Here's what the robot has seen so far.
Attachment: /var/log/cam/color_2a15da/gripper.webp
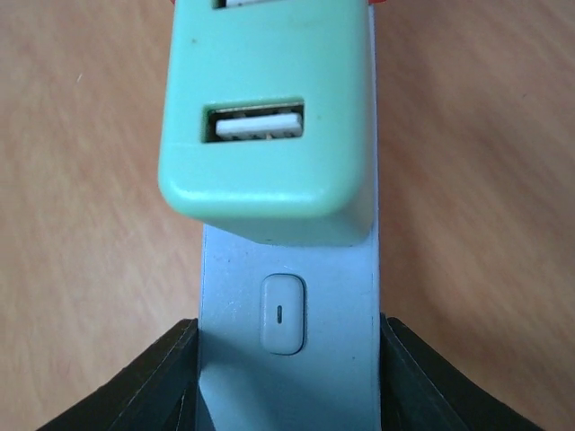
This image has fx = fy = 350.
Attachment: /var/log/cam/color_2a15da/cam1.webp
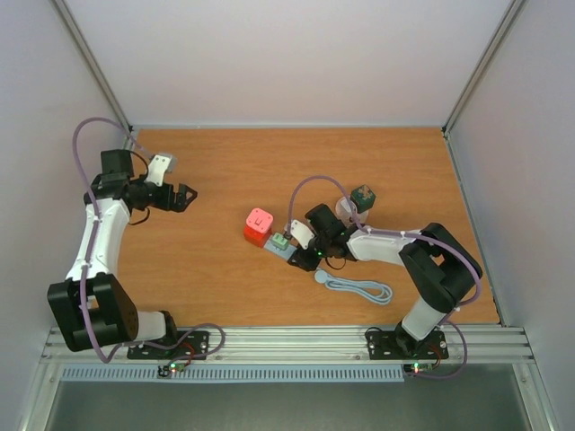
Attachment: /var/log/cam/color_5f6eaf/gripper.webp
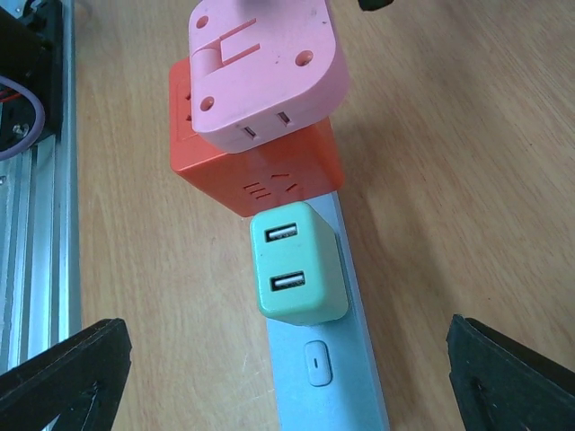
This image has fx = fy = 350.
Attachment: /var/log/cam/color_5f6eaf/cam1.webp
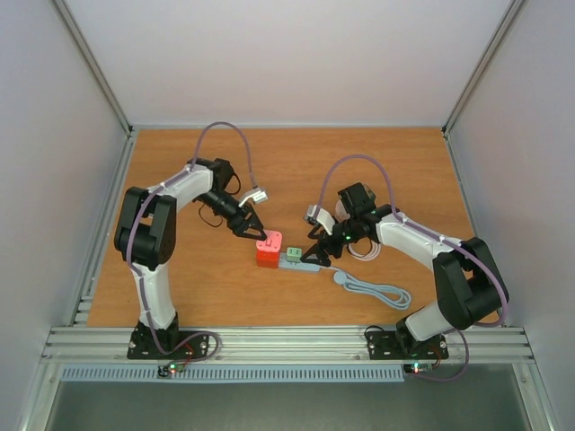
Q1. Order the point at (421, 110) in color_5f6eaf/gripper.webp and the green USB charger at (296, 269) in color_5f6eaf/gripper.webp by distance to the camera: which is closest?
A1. green USB charger at (296, 269) in color_5f6eaf/gripper.webp

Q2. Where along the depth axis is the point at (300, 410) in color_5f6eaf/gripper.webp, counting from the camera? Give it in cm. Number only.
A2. 14.7

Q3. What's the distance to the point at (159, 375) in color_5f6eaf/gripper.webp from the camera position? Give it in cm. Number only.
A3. 20.9

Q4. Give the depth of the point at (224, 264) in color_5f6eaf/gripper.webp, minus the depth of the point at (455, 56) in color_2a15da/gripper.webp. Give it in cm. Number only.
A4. 10.6

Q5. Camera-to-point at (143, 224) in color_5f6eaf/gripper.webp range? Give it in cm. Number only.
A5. 25.3

